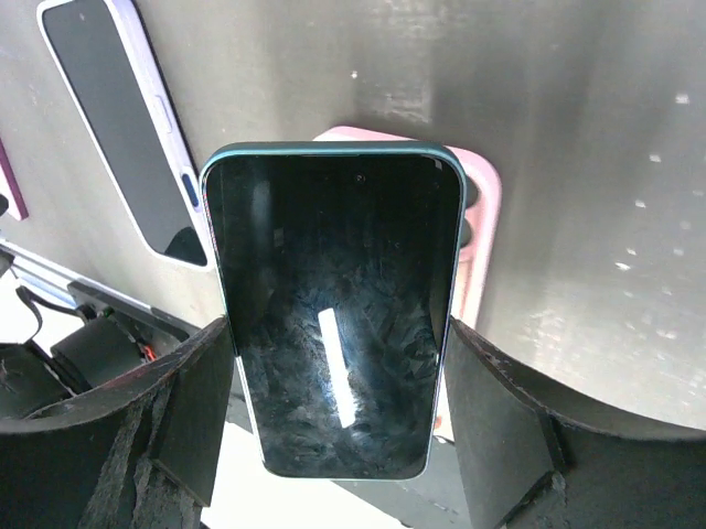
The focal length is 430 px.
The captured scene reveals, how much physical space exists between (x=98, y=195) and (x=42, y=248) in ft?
0.723

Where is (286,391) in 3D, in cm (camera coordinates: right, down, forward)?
(-2.4, 4.5, 15.6)

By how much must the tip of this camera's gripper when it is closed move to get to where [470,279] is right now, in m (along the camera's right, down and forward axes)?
(0.049, -0.016, 0.018)

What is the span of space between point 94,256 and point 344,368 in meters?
0.345

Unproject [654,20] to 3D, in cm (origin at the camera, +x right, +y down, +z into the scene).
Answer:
(7.3, -6.0, 10.3)

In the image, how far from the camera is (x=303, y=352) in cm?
14.6

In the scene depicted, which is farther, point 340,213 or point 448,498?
point 448,498

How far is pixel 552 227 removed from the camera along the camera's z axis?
0.144m

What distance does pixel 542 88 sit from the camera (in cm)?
12.4

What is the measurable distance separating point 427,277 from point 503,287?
0.054 meters

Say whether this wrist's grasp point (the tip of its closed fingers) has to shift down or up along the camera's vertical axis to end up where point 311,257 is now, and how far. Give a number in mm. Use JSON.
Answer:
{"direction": "up", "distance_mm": 23}

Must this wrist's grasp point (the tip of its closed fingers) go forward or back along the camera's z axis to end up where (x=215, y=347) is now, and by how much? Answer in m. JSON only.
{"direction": "back", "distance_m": 0.027}

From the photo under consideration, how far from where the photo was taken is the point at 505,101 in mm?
131

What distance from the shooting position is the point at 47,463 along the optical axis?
0.178ft

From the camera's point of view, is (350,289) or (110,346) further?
(110,346)

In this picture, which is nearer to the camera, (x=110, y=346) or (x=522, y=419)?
(x=522, y=419)

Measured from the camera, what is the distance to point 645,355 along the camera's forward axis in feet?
0.491

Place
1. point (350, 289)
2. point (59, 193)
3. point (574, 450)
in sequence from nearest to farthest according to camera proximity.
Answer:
point (574, 450) → point (350, 289) → point (59, 193)

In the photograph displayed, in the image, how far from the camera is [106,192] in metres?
0.311

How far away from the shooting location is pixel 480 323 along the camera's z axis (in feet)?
0.602

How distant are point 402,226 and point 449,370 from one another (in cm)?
5.2

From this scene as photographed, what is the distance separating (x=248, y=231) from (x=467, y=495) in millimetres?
96

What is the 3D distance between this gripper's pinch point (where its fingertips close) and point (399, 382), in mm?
29

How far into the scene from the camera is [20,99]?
0.309 m

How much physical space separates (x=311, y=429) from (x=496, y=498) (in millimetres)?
87

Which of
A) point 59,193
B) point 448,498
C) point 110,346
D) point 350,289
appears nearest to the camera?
point 350,289

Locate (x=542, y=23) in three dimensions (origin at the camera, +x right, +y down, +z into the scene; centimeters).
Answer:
(5.1, -6.6, 11.5)
